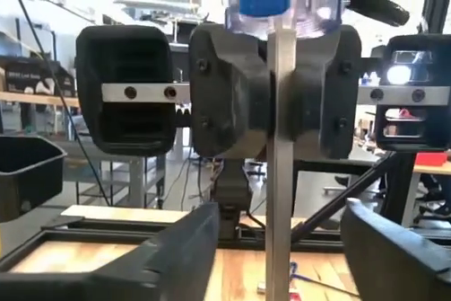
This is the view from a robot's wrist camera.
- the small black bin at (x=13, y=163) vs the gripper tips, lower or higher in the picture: Higher.
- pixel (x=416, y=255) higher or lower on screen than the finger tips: Lower.
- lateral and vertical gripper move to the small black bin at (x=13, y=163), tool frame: Left 0.249 m, down 0.040 m.
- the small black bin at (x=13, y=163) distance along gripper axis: 0.169 m.
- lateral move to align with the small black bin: Left 0.249 m.
